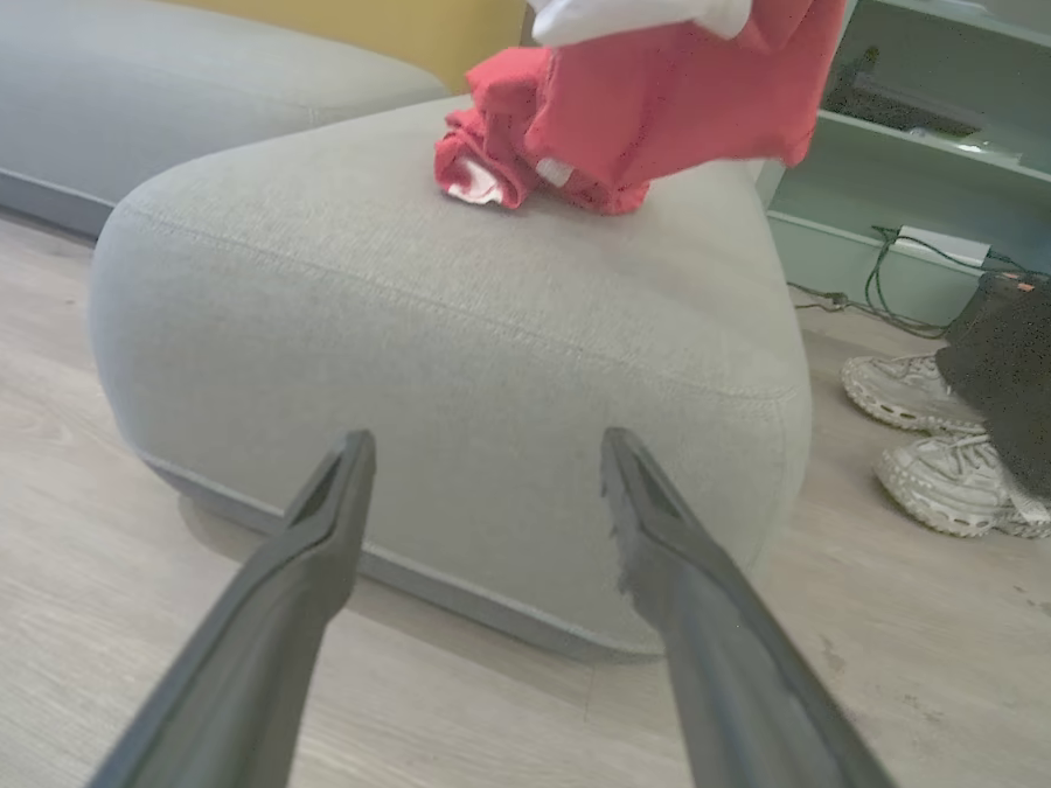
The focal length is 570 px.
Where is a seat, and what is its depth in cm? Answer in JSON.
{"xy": [460, 323], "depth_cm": 38.4}
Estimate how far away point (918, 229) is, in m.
1.512
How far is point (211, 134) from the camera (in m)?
0.858
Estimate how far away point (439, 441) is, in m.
0.413
